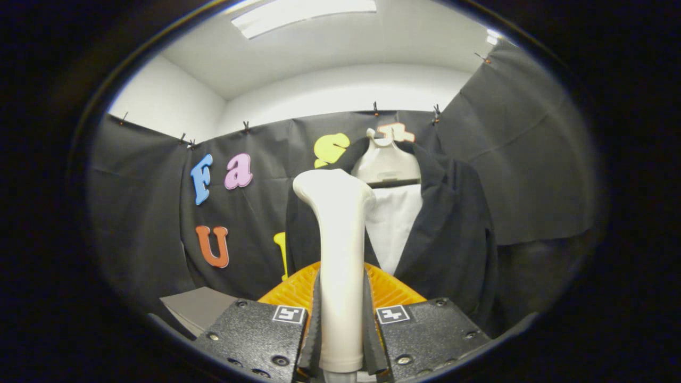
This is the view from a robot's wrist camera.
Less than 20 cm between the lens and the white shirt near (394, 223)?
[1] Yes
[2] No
[2] No

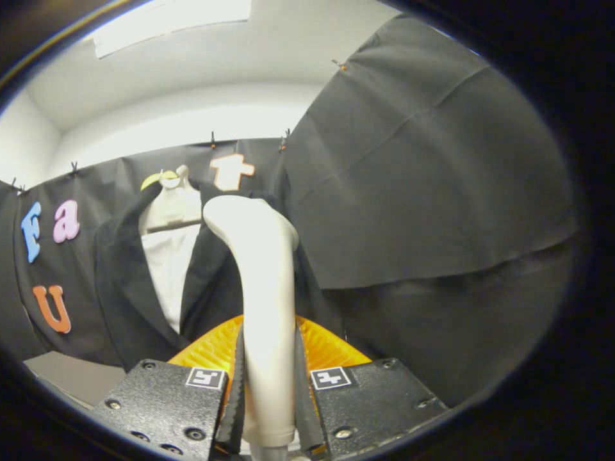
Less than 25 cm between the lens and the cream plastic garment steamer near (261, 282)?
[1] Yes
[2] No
[1] Yes

